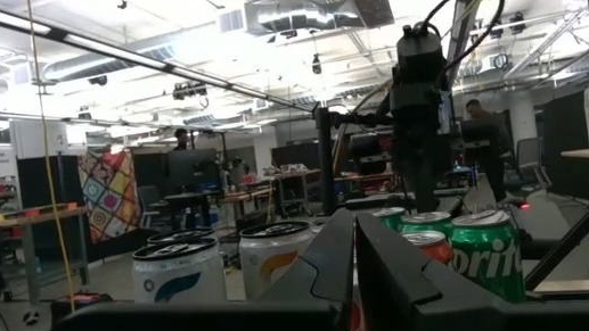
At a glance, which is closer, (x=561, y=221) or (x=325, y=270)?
(x=325, y=270)

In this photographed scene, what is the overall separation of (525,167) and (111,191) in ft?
19.204

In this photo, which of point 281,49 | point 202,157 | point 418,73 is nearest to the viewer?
point 418,73

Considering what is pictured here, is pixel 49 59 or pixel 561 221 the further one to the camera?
pixel 49 59

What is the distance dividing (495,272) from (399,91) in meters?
0.230

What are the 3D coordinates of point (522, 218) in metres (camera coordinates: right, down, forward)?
(0.753, 0.177, 1.164)

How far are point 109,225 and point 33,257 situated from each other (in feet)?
6.301

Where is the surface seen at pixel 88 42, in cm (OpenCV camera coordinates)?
(-166.5, -99.9, 308.3)

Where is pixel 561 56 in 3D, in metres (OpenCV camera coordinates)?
(3.775, -1.551, 4.918)

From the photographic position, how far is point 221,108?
559.8 cm

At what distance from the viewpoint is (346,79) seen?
18.108 feet

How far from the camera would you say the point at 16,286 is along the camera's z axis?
3.846 m

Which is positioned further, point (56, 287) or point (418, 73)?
point (56, 287)

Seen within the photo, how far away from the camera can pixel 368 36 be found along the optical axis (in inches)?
195.37

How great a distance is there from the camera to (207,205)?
15.170 feet

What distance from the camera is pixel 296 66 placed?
17.686ft

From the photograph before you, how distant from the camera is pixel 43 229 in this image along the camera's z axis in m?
3.835

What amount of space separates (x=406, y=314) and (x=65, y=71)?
580.6cm

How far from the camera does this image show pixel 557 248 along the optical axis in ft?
2.156

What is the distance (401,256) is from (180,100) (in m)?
5.810

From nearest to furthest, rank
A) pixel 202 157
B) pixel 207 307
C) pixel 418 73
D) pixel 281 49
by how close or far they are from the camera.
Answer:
pixel 207 307 → pixel 418 73 → pixel 202 157 → pixel 281 49

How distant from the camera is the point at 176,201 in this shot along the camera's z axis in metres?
4.444

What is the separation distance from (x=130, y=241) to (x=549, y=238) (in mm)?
5486
